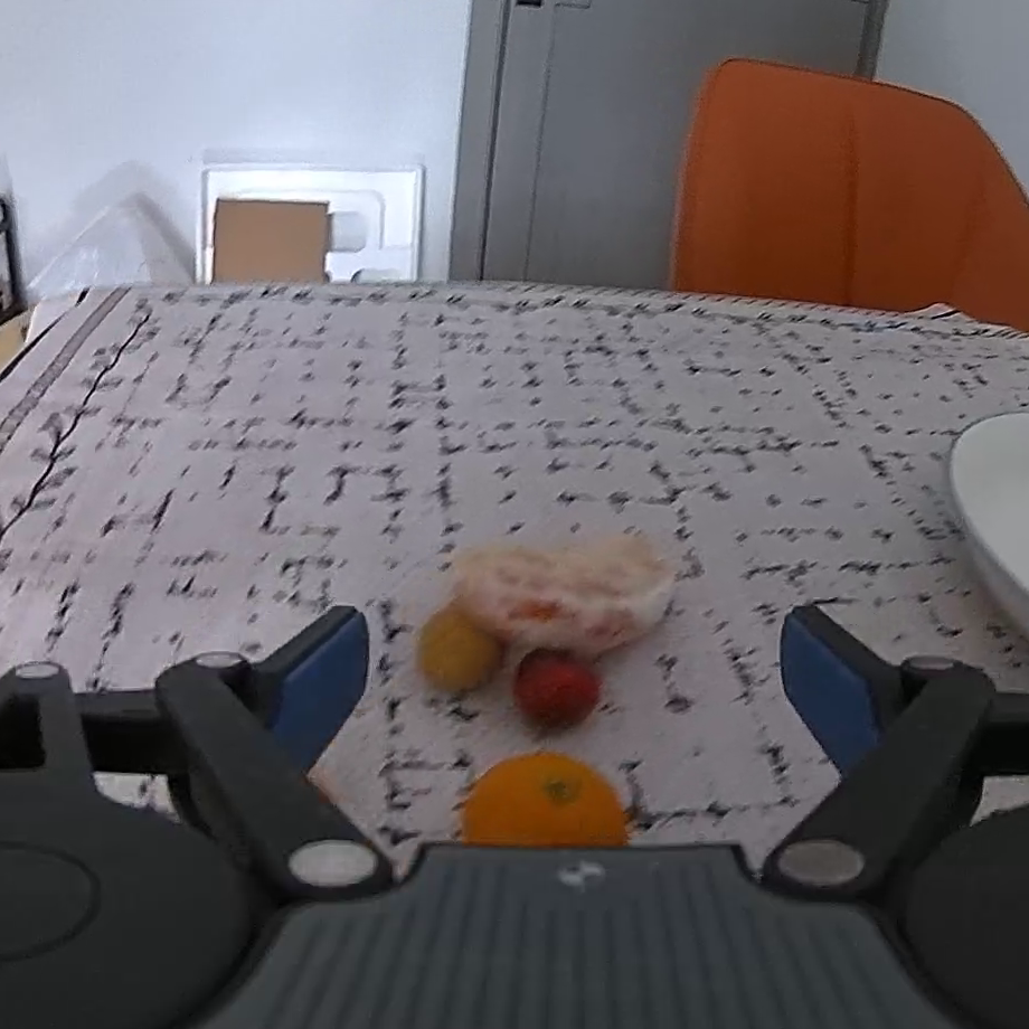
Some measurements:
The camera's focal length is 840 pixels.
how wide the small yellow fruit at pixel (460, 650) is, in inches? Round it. approx. 1 inch
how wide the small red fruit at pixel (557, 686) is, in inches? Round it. approx. 1 inch
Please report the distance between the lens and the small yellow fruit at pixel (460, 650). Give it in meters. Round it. approx. 0.22 meters
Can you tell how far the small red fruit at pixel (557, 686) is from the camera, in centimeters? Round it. approx. 21 centimeters
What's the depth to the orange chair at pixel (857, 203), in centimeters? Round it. approx. 79 centimeters
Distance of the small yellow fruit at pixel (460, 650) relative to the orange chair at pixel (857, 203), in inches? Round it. approx. 28 inches
